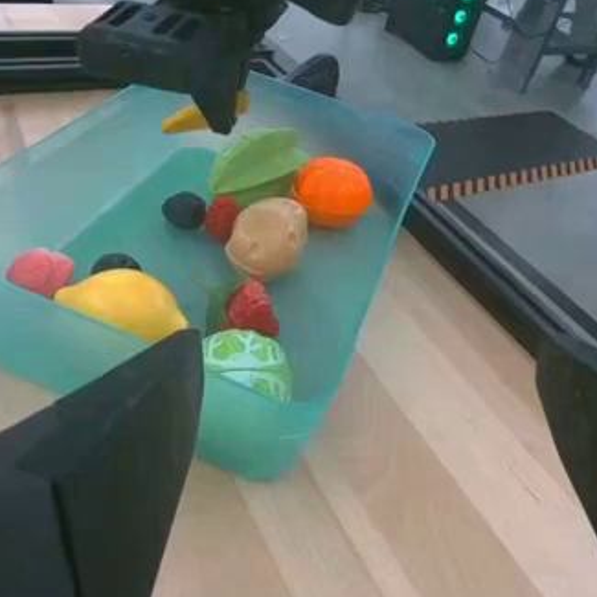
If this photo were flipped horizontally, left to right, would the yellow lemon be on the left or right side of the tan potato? right
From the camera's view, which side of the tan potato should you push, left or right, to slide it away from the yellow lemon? left
